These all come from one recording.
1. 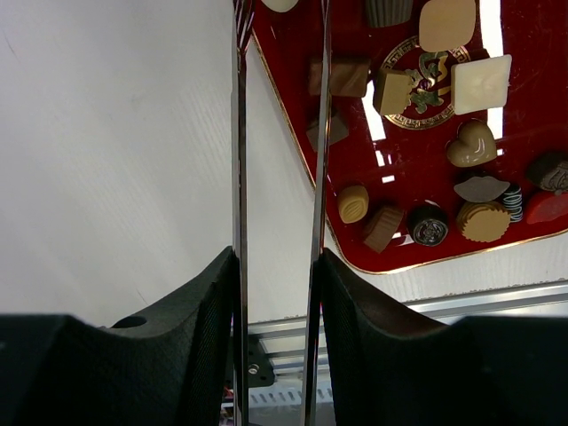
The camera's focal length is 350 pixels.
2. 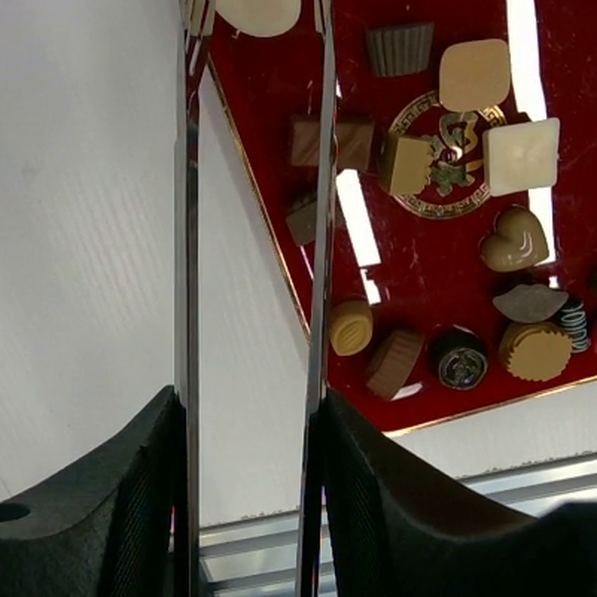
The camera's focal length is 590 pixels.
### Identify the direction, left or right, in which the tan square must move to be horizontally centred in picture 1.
left

